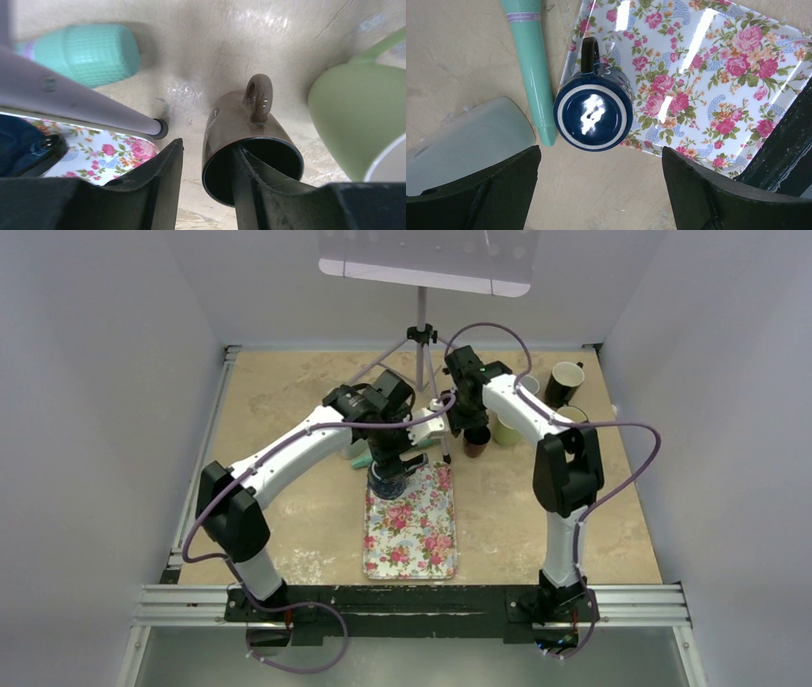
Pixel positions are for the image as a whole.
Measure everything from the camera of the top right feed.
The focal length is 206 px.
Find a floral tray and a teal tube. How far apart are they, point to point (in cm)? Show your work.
Floral tray: at (717, 72), depth ≈ 26.9 cm
Teal tube: at (532, 62), depth ≈ 24.5 cm
Difference across the image ≈ 23.4 cm
Depth difference = 26.9 - 24.5 = 2.4 cm
Straight-line distance = √(difference across the image² + depth difference²) = √(23.4² + 2.4²) = 23.5 cm
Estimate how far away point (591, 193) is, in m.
0.350
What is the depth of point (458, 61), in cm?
27.8
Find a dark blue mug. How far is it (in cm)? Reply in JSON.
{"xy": [592, 110], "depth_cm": 20.4}
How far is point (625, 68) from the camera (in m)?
0.270
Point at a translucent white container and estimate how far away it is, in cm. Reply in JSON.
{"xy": [464, 134], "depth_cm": 21.9}
